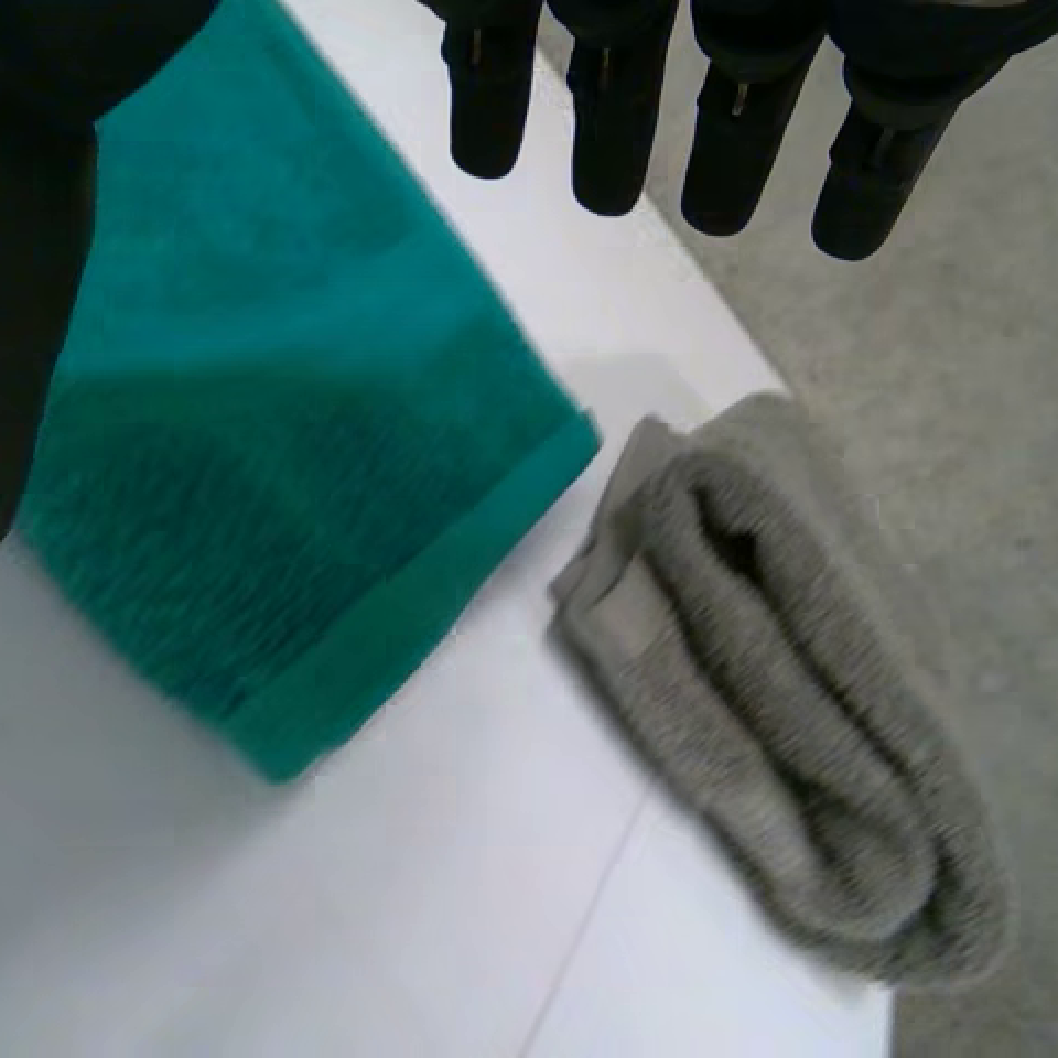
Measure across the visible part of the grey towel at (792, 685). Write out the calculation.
Physical span ~ 22.2 cm
Endpoints: (630, 439), (981, 973)
Span in pixels = sqrt((981 - 630)**2 + (973 - 439)**2) = 639 px
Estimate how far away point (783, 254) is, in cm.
59.2
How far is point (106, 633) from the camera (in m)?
0.17
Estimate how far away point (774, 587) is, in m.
0.25
